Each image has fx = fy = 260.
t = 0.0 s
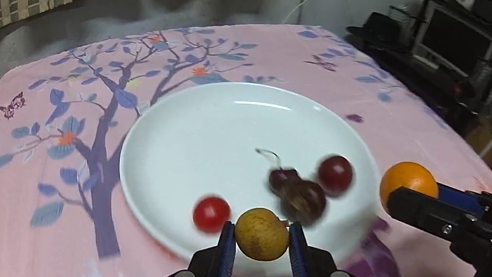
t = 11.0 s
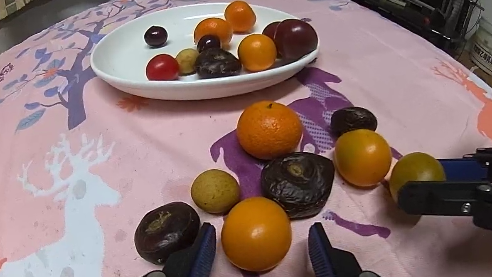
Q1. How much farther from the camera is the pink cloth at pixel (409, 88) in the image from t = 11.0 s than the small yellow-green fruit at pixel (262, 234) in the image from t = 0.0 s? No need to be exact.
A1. 15cm

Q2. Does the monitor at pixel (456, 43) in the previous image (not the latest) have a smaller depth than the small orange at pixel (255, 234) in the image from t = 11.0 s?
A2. no

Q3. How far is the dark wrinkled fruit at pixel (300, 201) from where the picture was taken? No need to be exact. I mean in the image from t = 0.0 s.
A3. roughly 20cm

